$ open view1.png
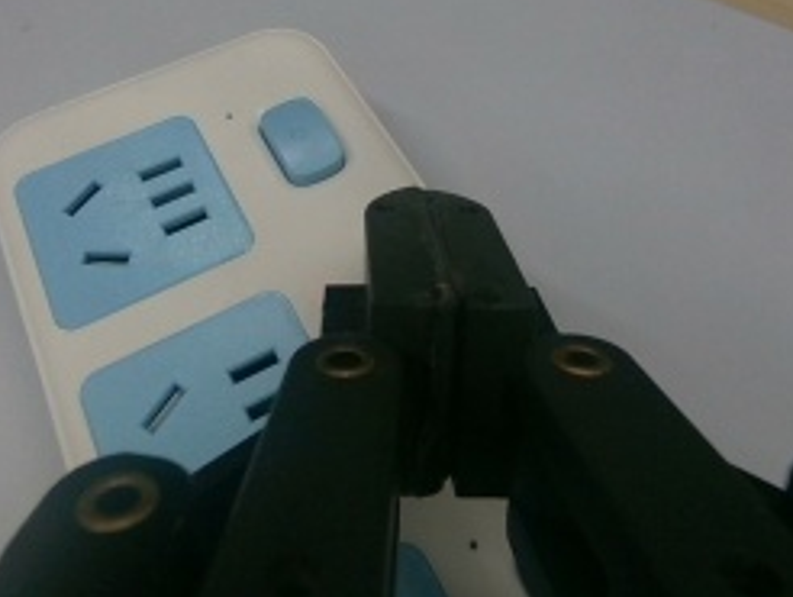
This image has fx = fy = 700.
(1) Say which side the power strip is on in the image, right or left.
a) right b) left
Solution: b) left
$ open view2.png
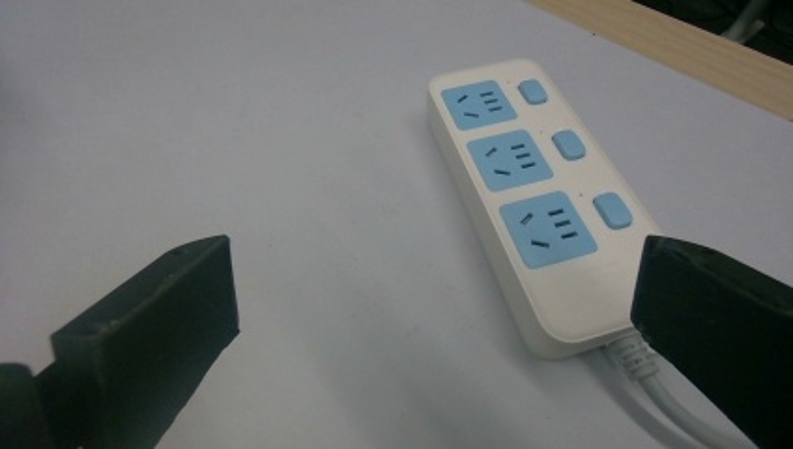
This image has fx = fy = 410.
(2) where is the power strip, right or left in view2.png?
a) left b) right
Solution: b) right
